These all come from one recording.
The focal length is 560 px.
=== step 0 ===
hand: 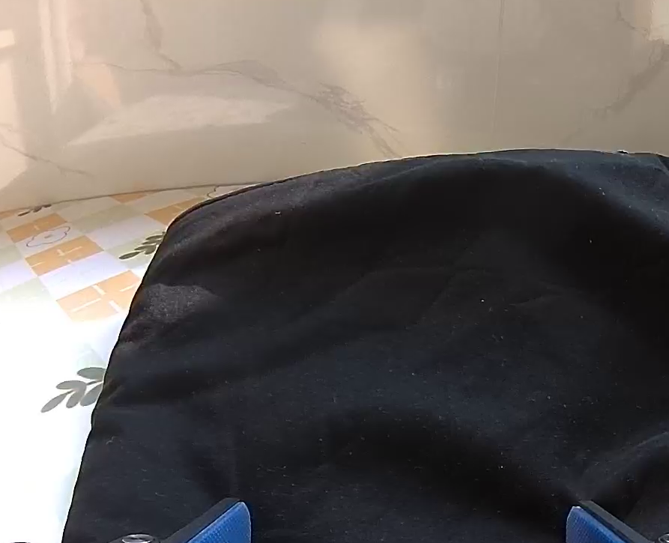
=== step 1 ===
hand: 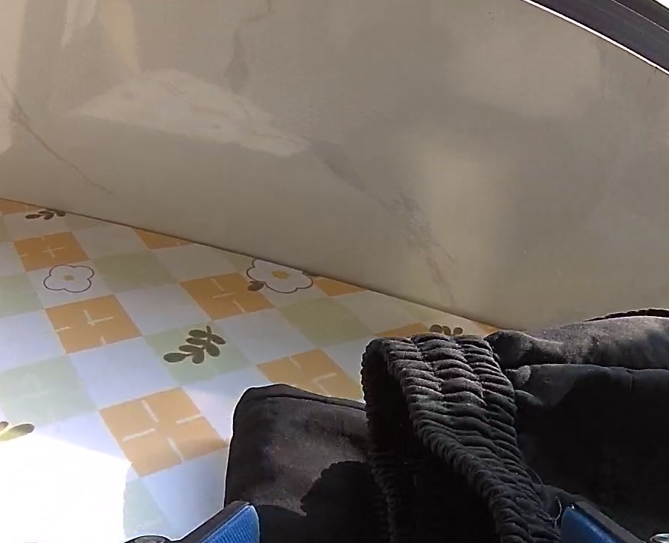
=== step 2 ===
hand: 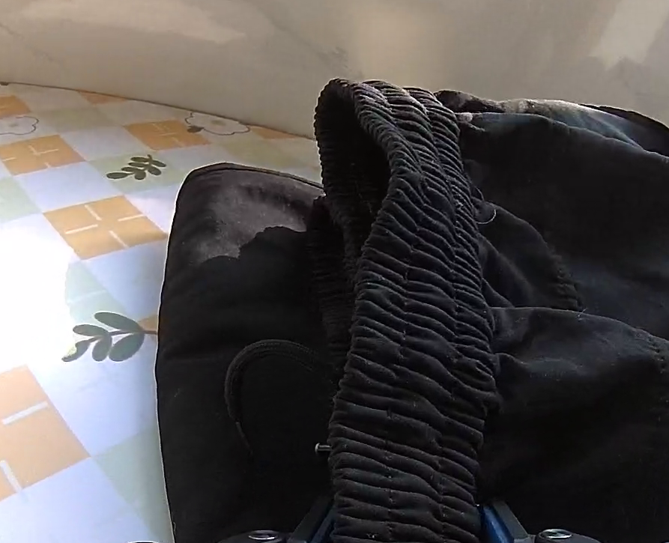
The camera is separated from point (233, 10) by 44.0 cm.
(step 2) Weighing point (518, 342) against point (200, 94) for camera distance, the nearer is point (518, 342).
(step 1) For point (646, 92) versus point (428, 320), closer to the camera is point (646, 92).
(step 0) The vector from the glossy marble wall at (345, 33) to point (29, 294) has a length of 34.5 cm.
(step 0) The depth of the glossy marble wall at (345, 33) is 48.5 cm.
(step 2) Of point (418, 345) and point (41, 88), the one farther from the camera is point (41, 88).
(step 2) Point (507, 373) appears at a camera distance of 13.8 cm.
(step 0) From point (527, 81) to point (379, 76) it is 13.9 cm.
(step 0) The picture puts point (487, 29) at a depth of 47.0 cm.
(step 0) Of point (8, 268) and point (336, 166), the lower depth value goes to point (8, 268).
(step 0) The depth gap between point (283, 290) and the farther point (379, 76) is 27.6 cm.
